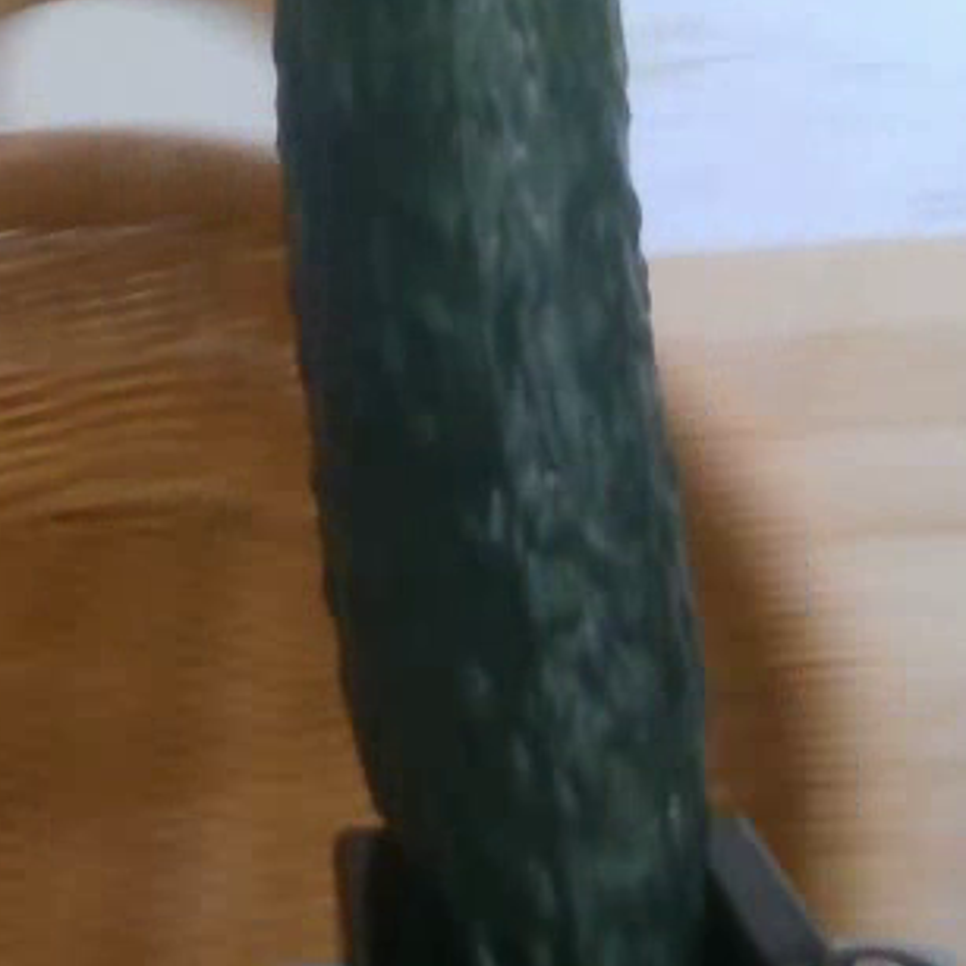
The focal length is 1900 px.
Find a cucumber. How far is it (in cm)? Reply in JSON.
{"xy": [470, 284], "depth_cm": 15.1}
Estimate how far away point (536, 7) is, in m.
0.155
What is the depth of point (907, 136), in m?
0.432
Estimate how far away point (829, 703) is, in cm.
33.3
